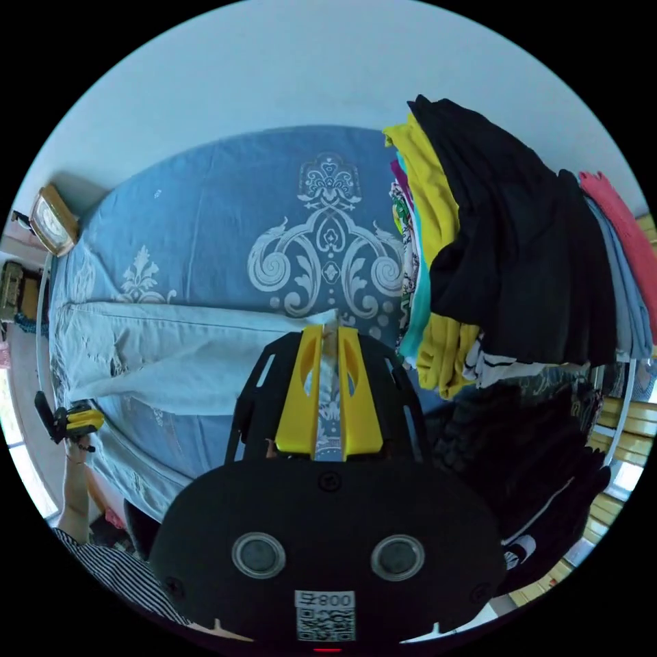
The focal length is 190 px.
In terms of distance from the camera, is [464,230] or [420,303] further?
[420,303]

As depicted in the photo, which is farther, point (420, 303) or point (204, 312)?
point (204, 312)

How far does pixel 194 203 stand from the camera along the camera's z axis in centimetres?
27.6

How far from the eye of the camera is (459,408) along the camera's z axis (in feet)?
0.772

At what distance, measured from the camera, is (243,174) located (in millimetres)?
277

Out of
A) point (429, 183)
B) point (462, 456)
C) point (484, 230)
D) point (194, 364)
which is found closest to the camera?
point (484, 230)

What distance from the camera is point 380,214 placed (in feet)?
0.923

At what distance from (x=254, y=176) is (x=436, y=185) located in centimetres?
32.3

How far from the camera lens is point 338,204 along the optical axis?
0.921 feet

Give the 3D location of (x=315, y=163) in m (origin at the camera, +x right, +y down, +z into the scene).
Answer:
(-0.028, -0.325, 0.279)

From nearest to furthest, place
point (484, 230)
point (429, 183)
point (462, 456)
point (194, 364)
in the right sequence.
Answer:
point (484, 230)
point (429, 183)
point (462, 456)
point (194, 364)

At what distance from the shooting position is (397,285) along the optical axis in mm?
282

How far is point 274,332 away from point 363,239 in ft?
0.658

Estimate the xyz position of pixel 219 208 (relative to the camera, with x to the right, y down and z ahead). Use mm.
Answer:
(-207, -235, 277)

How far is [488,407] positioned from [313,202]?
0.425m

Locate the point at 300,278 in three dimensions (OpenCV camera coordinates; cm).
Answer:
(-4.6, -8.5, 28.0)

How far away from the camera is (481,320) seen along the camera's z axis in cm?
12.4

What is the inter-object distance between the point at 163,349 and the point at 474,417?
524mm

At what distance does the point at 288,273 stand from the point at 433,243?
0.205 meters

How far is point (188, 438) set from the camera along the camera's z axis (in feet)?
0.901

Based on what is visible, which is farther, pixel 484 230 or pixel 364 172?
pixel 364 172

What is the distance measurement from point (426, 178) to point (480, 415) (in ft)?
1.009

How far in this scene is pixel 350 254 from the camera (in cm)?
28.2
